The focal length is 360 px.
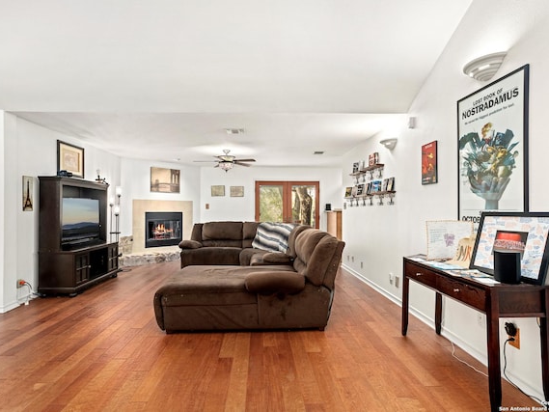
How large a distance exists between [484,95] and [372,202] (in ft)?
8.89

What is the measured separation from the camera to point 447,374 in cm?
247

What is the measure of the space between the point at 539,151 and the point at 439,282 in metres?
1.04

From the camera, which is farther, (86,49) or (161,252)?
(161,252)

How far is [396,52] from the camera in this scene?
336 centimetres

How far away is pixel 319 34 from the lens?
320 cm

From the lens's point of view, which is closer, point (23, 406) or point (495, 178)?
point (23, 406)

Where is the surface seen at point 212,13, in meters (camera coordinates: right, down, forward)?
(-0.52, -1.62, 3.02)

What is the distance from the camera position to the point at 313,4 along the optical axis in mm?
2925

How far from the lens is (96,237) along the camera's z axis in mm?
5762

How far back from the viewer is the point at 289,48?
3.35 meters

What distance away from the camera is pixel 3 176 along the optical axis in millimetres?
3978

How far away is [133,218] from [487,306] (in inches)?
289

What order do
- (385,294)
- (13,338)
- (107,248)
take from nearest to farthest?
1. (13,338)
2. (385,294)
3. (107,248)

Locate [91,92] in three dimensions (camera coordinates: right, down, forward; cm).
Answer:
(-197, -122, 386)

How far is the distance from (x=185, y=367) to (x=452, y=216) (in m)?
2.48

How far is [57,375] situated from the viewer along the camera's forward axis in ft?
7.98

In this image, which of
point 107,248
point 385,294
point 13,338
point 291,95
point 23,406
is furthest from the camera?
point 107,248

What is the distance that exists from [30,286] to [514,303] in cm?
503

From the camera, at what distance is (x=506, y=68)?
8.03 feet

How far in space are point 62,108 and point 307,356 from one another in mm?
3681

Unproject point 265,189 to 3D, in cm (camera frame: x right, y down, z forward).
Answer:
(-23, -43, 941)

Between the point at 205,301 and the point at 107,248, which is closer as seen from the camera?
the point at 205,301
